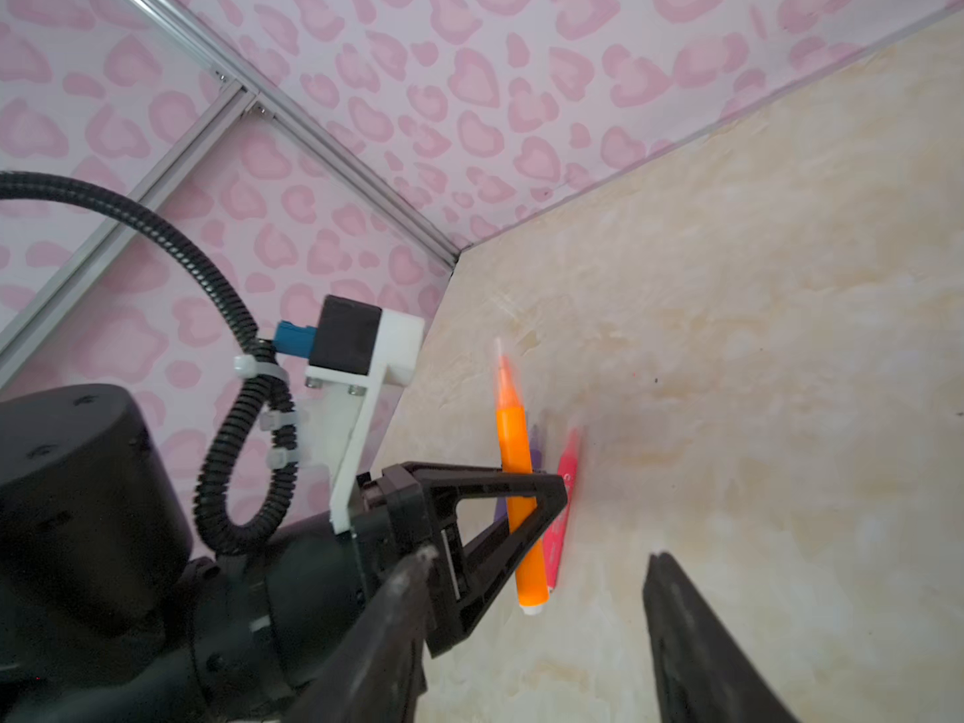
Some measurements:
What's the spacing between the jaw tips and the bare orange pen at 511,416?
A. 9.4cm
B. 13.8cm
B.
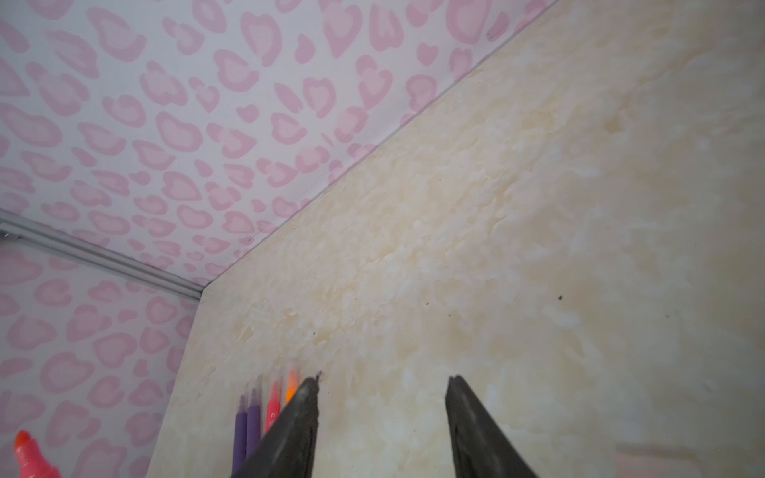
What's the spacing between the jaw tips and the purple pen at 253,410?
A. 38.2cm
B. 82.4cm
A.
